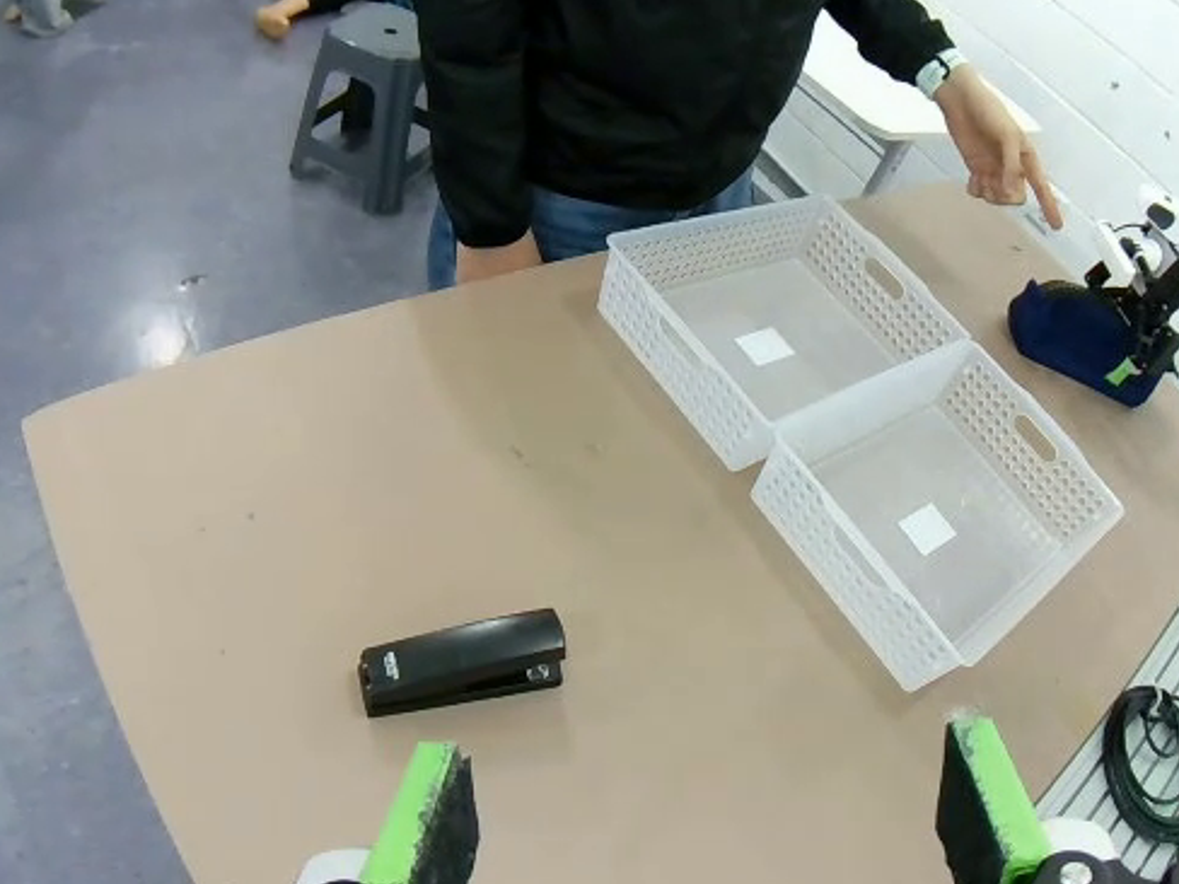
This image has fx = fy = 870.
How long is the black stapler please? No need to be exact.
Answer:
I'd put the black stapler at 117 mm.
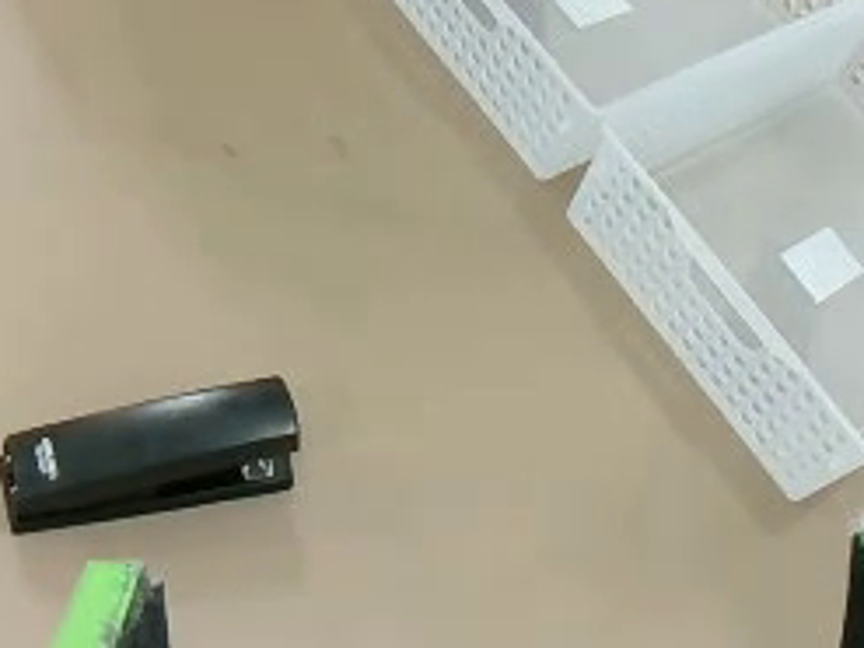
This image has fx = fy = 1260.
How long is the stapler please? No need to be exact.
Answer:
I'd put the stapler at 117 mm.
